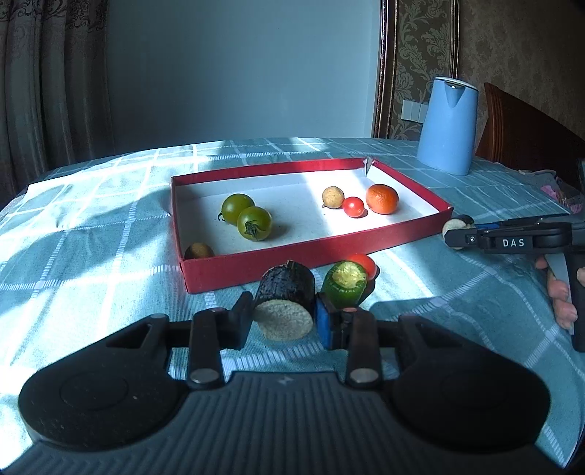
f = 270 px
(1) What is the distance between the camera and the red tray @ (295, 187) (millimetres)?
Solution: About 387 millimetres
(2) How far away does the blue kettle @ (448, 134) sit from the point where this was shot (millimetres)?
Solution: About 529 millimetres
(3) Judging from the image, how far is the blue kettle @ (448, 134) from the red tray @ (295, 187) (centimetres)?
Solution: About 42.8 centimetres
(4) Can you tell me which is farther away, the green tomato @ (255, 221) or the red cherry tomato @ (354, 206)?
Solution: The red cherry tomato
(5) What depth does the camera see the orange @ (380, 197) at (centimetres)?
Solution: About 32.4 centimetres
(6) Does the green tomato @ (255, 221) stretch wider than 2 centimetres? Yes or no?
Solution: Yes
